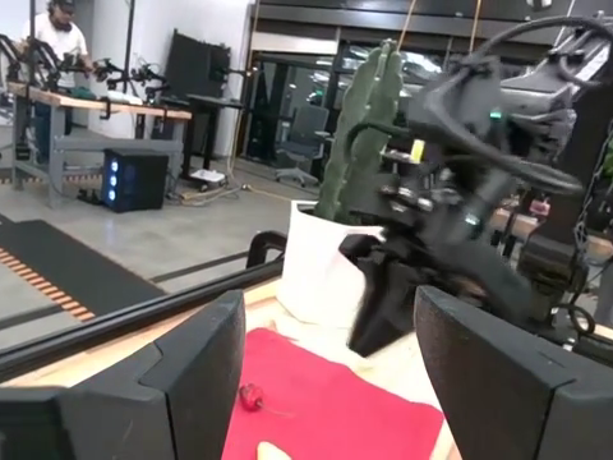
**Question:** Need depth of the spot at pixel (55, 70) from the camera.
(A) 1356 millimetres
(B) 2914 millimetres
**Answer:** (B)

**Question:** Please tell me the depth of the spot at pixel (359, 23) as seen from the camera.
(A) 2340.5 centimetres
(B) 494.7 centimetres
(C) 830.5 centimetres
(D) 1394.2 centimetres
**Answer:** (B)

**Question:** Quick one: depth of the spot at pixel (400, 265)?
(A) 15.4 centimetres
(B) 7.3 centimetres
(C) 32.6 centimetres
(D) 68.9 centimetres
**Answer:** (C)

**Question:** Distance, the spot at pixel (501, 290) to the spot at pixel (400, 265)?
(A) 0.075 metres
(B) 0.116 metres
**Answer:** (A)

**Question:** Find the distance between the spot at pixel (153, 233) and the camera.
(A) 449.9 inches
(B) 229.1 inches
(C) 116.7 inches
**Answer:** (C)

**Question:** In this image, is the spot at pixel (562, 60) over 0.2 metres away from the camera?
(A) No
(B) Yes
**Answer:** (B)

